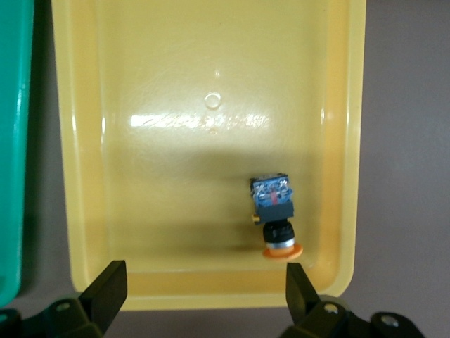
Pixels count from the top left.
Operator: How far forward must the end effector still travel before its fingertips come level with the yellow tray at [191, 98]?
Robot: roughly 113 millimeters
Operator: In the gripper's frame, what is the left/right and up/down move toward the yellow tray?
Robot: 22 millimeters to the left, 117 millimeters up
